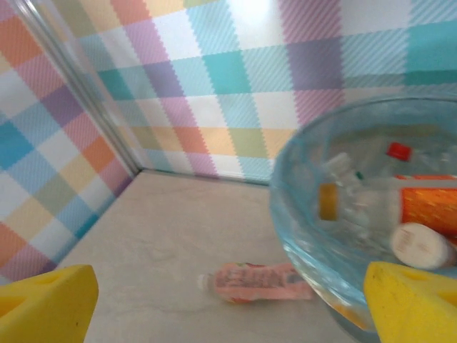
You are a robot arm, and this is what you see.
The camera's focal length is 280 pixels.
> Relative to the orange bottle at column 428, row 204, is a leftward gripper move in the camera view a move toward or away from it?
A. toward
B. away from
B
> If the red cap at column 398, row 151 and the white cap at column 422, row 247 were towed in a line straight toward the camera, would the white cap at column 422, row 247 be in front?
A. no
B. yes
B
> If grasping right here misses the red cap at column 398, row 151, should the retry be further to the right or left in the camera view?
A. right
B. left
A
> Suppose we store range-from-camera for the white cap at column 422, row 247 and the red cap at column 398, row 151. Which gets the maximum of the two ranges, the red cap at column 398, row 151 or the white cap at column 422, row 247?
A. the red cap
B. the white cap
A
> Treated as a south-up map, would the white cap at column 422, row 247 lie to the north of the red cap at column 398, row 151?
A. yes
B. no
A
